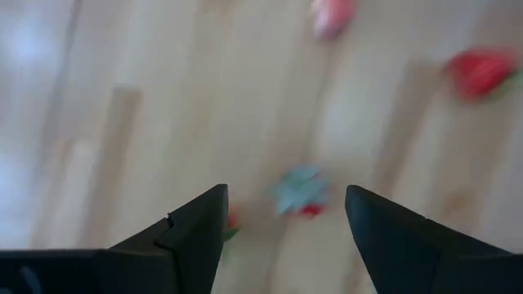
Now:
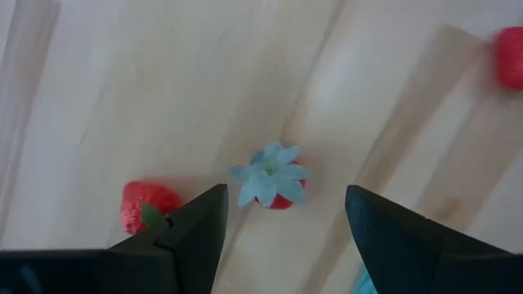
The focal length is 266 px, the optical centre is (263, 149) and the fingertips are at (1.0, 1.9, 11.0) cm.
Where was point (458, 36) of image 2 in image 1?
[423, 66]
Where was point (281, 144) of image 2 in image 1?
[302, 166]
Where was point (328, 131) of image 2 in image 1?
[338, 151]
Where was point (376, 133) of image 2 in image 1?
[376, 148]
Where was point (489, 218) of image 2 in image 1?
[494, 205]
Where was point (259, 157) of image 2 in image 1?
[287, 178]
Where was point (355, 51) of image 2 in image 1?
[347, 89]
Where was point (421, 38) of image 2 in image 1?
[395, 72]
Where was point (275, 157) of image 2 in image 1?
[299, 176]
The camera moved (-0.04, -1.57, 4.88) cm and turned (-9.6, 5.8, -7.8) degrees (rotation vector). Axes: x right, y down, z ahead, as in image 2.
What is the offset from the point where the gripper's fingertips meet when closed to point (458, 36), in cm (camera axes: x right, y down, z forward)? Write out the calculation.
Same point in image 1: (423, 66)
Lens distortion: small
Corrected for the turn = (423, 66) rotated by (9.6, -5.8, 7.8) degrees = (409, 42)
Disparity in x = 409 − 458 = -49 px
Pixels from centre = 409 − 263 = 146 px
Depth = (focal length × move right − pixels from centre × move ahead) ÷ disparity = (266 × (-0.04) − 146 × 4.88) ÷ (-49) = (-10.64 − 712.48) ÷ (-49) = -723.12 ÷ (-49) = 14.8 cm
Right of the camera ≈ 11.0 cm
Down from the camera ≈ -6.4 cm
From the fingertips = (right, down, depth) − fingertips = (11.0, -6.4, 14.8) − (1.0, 1.9, 11.0) = (10.0, -8.3, 3.8) cm
Between the fingers? no
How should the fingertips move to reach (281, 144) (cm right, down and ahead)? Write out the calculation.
Same point in image 1: (302, 166)
Lens distortion: small
Corrected for the turn = (302, 166) rotated by (9.6, -5.8, 7.8) degrees = (275, 125)
Disparity in y = 125 − 144 = -19 px
Pixels from centre = 125 − 149 = -24 px
Depth = (focal length × move down − pixels from centre × move ahead) ÷ disparity = (266 × (-1.57) − (-24) × 4.88) ÷ (-19) = (-417.62 − (-117.12)) ÷ (-19) = -300.5 ÷ (-19) = 15.8 cm
Right of the camera = (x − centre x) × depth ÷ focal length = (281 − 263) × 15.8 ÷ 266 = 1.1 cm
Down from the camera = (y − centre y) × depth ÷ focal length = (144 − 149) × 15.8 ÷ 266 = -0.3 cm
From the fingertips = (right, down, depth) − fingertips = (1.1, -0.3, 15.8) − (1.0, 1.9, 11.0) = (0.1, -2.2, 4.8) cm
Between the fingers? no
